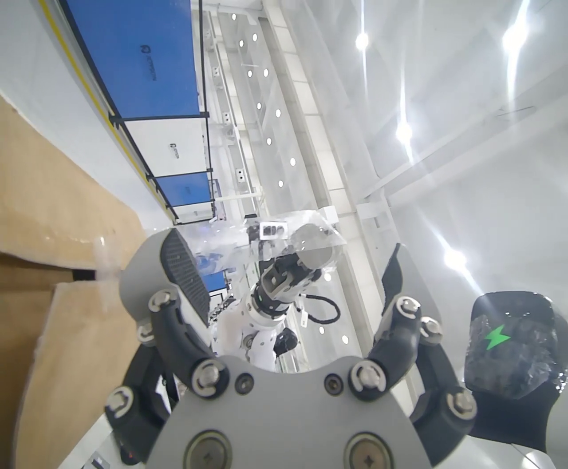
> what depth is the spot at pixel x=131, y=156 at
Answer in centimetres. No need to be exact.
About 296 centimetres from the camera.
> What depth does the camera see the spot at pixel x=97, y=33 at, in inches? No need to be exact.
It's 61 inches away.
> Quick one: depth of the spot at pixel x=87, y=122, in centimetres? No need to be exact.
Around 185 centimetres.
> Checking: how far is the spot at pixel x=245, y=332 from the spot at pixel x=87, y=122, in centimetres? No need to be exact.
I get 266 centimetres.
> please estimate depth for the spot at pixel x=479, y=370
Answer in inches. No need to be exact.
Depth: 14 inches.
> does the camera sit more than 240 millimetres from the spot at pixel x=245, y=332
Yes
